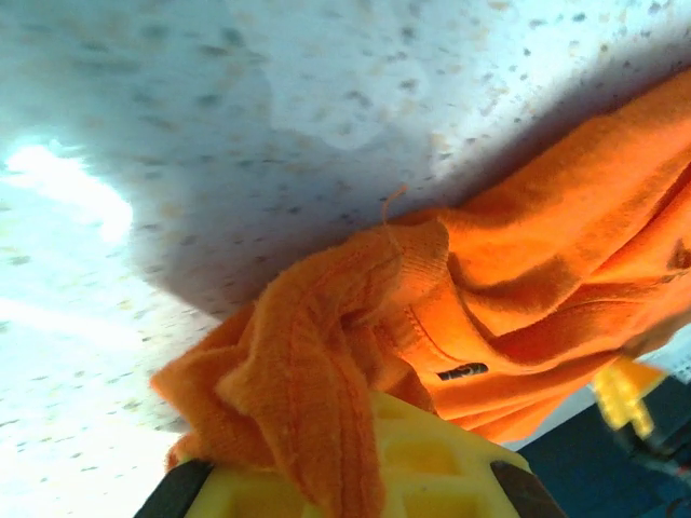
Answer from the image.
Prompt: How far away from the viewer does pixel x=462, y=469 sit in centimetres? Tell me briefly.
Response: Looking through the camera, pixel x=462, y=469 is about 6.0 cm away.

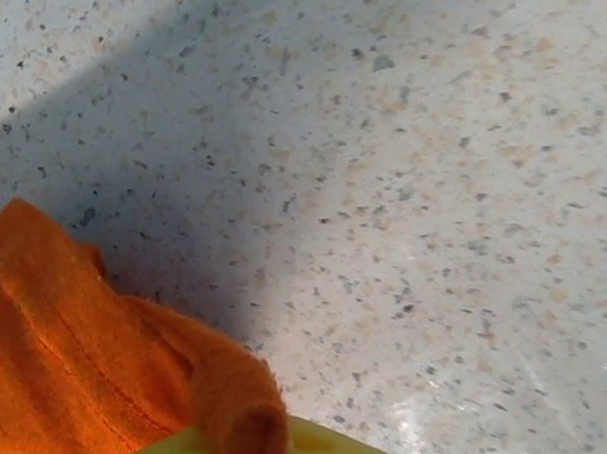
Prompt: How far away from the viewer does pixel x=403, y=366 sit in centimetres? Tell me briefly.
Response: Looking through the camera, pixel x=403, y=366 is about 17.5 cm away.

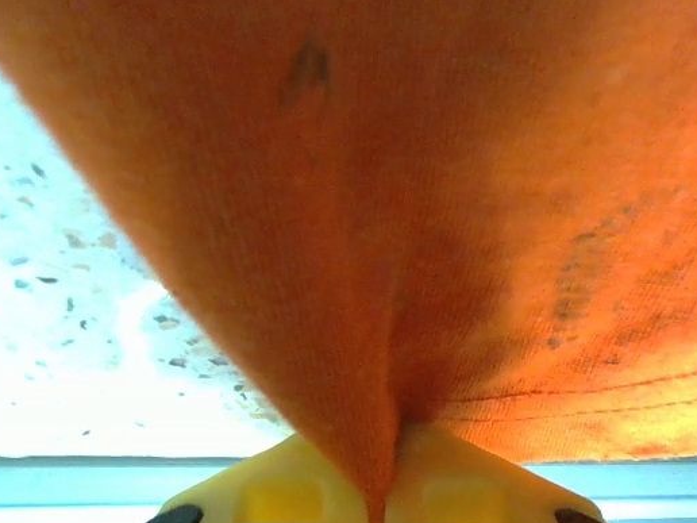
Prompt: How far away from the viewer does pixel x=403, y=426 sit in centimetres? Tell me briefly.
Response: Looking through the camera, pixel x=403, y=426 is about 8.6 cm away.

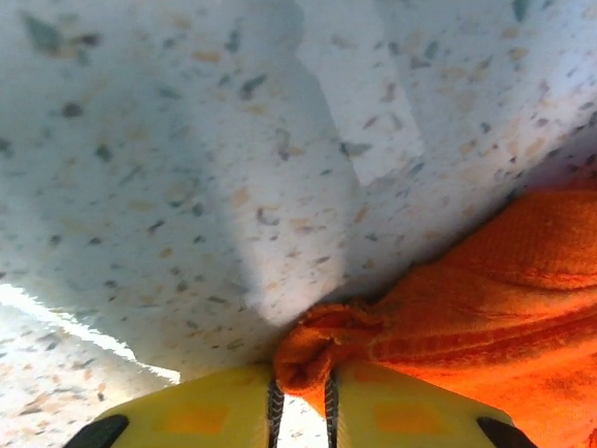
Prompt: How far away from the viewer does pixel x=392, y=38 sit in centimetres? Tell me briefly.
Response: Looking through the camera, pixel x=392, y=38 is about 4.6 cm away.

